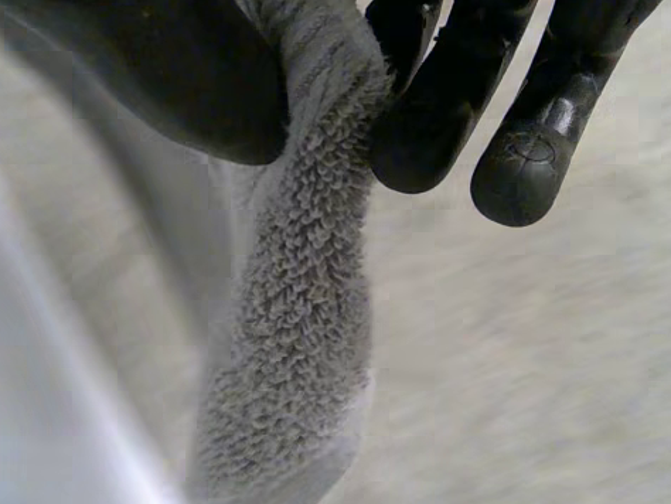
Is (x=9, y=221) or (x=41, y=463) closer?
(x=41, y=463)

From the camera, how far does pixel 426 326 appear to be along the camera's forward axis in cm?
56.9

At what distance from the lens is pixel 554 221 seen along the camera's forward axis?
22.11 inches

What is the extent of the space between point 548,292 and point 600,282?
5.1cm

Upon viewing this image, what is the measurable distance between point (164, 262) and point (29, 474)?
24.2 cm

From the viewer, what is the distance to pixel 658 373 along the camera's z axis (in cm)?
53.2

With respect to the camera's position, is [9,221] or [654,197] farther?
[9,221]

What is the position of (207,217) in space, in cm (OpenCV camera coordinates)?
(-14.2, -3.9, 61.9)

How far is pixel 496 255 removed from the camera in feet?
1.86

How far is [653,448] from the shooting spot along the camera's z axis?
20.72 inches

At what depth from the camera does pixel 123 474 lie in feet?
1.83

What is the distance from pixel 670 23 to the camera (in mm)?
562

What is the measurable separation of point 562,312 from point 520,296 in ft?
0.14

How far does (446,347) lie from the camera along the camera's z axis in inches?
22.19

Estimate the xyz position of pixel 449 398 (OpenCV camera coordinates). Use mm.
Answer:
(113, 145, 558)

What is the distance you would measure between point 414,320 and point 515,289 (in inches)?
4.20

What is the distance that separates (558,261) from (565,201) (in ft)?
0.20

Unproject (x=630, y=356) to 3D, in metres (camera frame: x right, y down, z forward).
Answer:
(0.285, 0.100, 0.537)

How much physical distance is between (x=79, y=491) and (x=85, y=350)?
17.2 centimetres

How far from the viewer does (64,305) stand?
0.63 m
